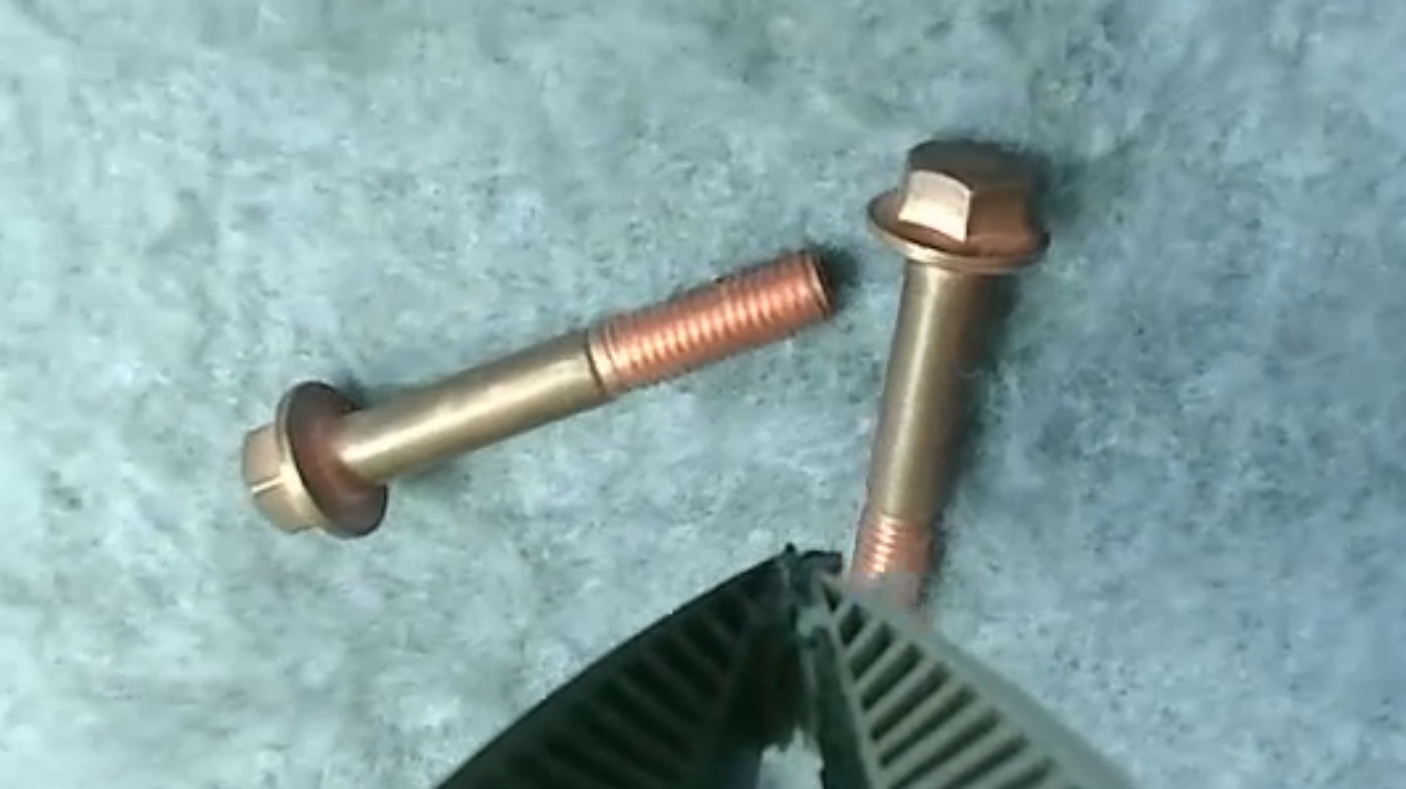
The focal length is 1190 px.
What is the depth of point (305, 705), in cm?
17.7
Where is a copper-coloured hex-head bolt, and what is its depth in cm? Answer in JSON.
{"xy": [321, 467], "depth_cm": 14.5}
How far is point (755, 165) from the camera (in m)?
0.140
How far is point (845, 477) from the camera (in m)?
0.158
